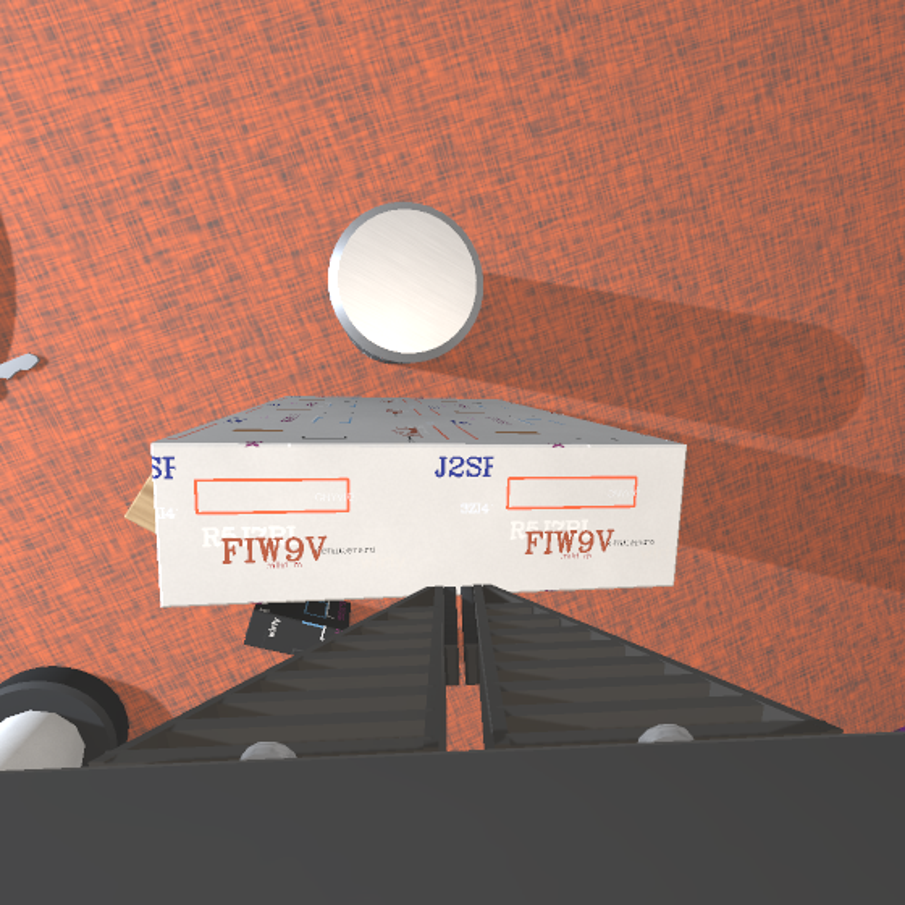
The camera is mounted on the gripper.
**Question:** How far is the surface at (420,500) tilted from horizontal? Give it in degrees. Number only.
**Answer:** 0

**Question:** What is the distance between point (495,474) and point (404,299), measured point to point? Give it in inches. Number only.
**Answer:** 4.5

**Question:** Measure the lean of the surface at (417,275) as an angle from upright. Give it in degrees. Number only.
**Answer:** 90

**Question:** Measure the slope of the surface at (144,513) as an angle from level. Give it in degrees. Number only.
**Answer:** 0

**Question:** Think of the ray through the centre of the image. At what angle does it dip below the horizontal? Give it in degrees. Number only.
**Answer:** 77

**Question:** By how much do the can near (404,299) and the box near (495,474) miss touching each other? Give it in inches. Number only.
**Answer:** 0.8

